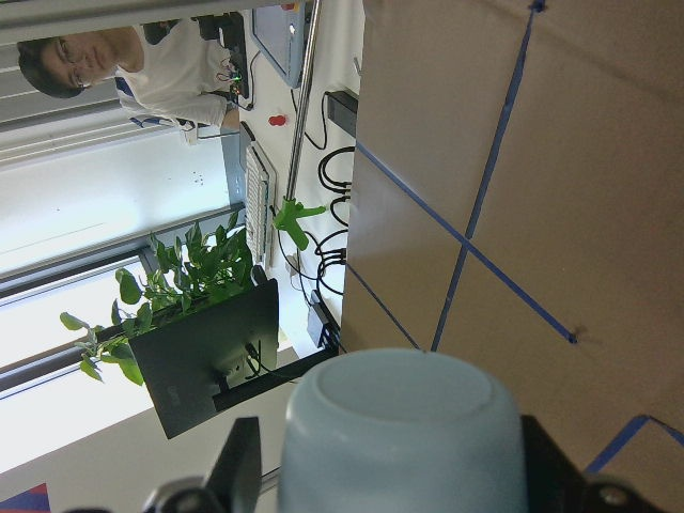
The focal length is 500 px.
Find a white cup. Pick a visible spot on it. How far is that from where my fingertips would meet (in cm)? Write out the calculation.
Where the fingertips would meet: pixel (380, 435), depth ≈ 16.0 cm
White cup: pixel (395, 430), depth ≈ 11.3 cm
Forward = object depth - fingertip depth = 11.3 - 16.0 = -4.7 cm
Right of the fingertips ≈ 0.0 cm
Down from the fingertips ≈ -1.8 cm
Straight-line distance = √(forward² + right² + down²) = √((-4.7)² + 0.0² + (-1.8)²) = 5.0 cm
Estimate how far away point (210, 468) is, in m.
0.12
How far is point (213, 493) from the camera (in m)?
0.11
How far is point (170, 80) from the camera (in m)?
1.49
